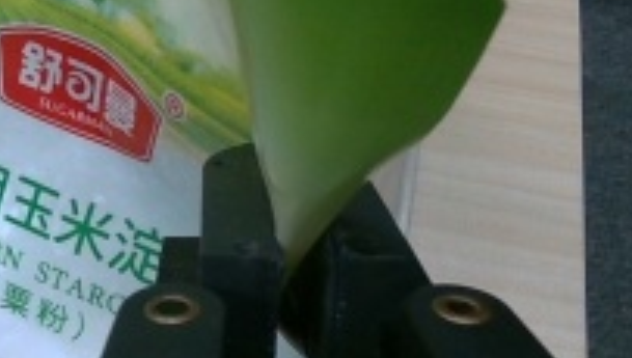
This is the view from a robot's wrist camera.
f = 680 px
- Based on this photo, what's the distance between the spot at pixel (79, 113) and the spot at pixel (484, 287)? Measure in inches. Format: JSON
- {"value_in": 6.5}
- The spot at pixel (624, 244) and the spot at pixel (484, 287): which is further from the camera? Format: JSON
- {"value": "spot at pixel (624, 244)"}
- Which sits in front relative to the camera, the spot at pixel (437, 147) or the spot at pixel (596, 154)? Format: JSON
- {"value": "spot at pixel (437, 147)"}
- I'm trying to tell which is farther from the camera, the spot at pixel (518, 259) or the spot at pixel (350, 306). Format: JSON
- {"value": "spot at pixel (518, 259)"}
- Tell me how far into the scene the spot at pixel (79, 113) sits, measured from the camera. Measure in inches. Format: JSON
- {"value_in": 4.7}
